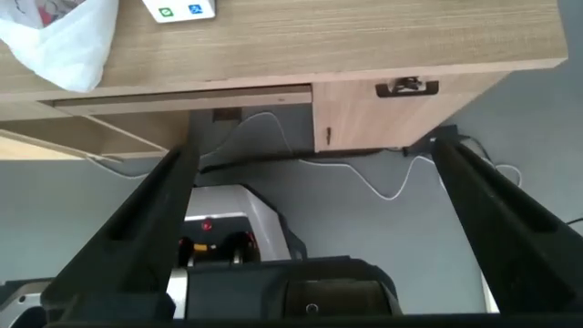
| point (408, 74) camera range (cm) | 47.4 |
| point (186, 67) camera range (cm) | 45.5 |
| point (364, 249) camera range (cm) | 112.0 |
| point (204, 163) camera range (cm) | 116.4 |
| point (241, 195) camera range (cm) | 89.8 |
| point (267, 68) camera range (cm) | 44.9 |
